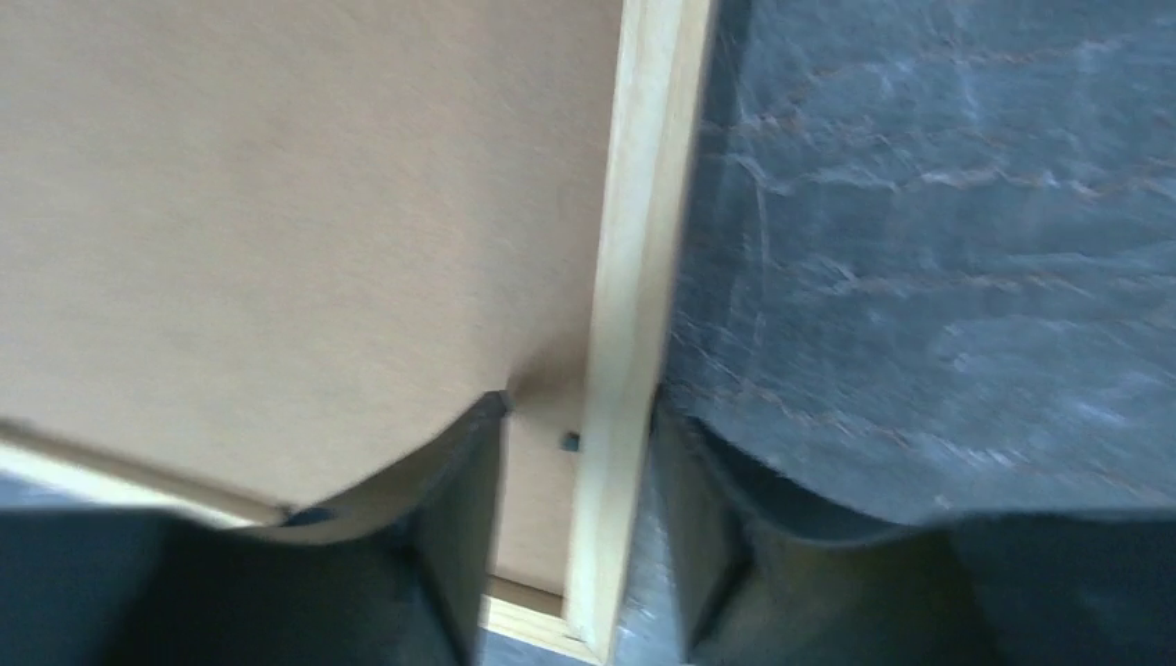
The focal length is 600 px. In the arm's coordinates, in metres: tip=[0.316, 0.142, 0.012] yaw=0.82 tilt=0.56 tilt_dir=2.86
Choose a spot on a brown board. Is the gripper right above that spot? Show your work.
Brown board: at (304, 172)
Spot straight below the gripper: (578, 402)
Offset right in the picture ~ -0.068 m
Offset up in the picture ~ 0.054 m
Picture right, in the arm's axes = (cos(yaw), sin(yaw)) = (cos(0.82), sin(0.82)) = (0.682, 0.731)
Picture up, in the arm's axes = (-sin(yaw), cos(yaw)) = (-0.731, 0.682)
Move = offset right * picture right + offset up * picture up = -0.068 * (0.682, 0.731) + 0.054 * (-0.731, 0.682) = (-0.086, -0.013) m
Goal = tip + move = (0.316, 0.142) + (-0.086, -0.013) = (0.230, 0.129) m
Length of the move = sqrt((-0.086)**2 + (-0.013)**2) = 0.087 m
Lined up (within 0.02 m)? 0.087 >= 0.02, so no
